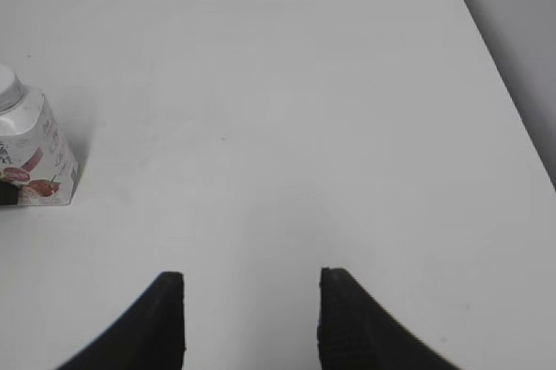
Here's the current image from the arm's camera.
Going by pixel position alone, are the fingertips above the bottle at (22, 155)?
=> No.
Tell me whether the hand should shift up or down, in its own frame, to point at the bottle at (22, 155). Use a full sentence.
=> To aim directly at the bottle at (22, 155), the end effector must shift, in its own frame, down.
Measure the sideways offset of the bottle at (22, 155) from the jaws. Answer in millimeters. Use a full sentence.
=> The horizontal offset in the image from the tool tip to the bottle at (22, 155) is 175 millimeters left.
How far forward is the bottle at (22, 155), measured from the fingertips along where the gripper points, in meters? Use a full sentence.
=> The along-axis distance from the fingertips to the bottle at (22, 155) works out to 0.248 meters.
